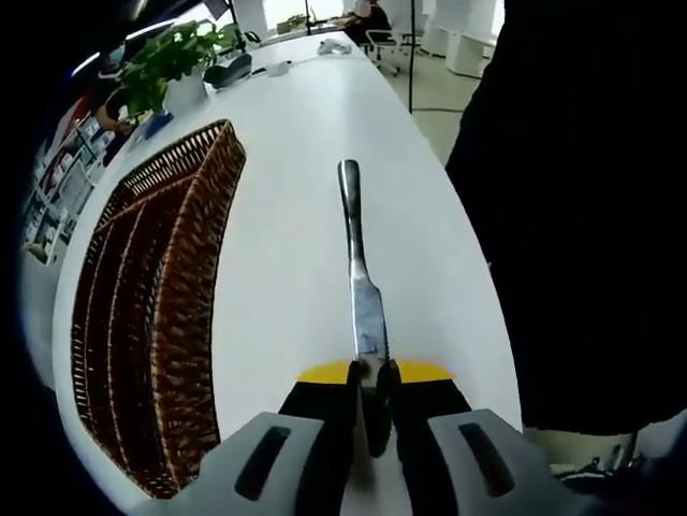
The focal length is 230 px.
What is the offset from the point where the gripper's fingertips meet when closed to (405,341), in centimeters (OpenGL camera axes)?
(2.6, 0.6, 0.0)

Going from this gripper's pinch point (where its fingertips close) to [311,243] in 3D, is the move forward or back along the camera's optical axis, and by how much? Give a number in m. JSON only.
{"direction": "forward", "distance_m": 0.032}

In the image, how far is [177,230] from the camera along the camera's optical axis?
4.33 inches

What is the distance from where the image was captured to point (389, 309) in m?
0.13

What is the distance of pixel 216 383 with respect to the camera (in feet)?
0.37

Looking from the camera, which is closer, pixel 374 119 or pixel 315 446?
pixel 315 446

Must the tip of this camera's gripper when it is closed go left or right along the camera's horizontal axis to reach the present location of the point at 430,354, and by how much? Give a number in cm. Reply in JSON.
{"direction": "right", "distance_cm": 4.1}

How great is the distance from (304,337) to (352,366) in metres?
0.04

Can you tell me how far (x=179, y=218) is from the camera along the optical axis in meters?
0.11

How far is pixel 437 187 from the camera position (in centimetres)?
17.7

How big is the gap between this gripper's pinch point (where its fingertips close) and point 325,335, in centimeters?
2.2

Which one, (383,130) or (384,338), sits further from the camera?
(383,130)

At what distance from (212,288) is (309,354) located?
0.299ft

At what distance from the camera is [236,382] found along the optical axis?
0.11m

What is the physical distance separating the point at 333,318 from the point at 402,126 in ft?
0.72

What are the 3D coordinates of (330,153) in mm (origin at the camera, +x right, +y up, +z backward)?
(-34, 109, -201)

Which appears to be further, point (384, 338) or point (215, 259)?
point (215, 259)

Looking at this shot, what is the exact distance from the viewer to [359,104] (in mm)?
252

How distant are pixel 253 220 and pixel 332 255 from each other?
0.08m

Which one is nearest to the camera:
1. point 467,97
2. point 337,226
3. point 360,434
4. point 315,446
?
point 315,446

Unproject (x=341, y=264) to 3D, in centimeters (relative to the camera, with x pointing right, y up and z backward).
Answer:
(-1.5, 0.0, -14.8)

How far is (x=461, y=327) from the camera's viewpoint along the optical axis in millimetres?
127

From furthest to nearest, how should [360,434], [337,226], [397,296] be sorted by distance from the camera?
[337,226] → [397,296] → [360,434]

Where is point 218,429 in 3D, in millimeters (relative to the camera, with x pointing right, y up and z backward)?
(-99, -112, -99)

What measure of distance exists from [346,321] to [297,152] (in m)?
0.18

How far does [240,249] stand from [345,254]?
0.271 ft

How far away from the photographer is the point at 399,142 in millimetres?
207
